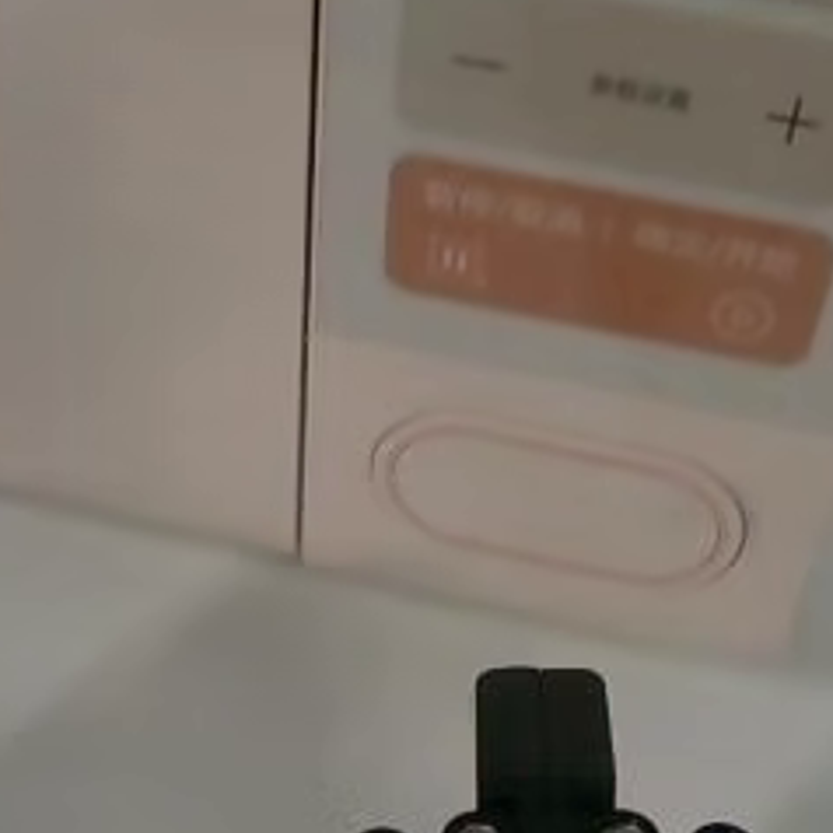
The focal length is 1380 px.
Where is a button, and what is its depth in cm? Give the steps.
Position in the image: (558, 505)
Edges: (377, 460), (734, 545)
Span in pixels = sqrt((734 - 377)^2 + (545 - 460)^2) = 367 px
Actual span ≈ 5.6 cm
Depth = focal length * actual span / span in pixels = 1380 * 5.6 / 367 = 21.1 cm
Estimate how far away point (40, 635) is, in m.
0.23
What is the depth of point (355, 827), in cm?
21.1
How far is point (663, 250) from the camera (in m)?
0.18
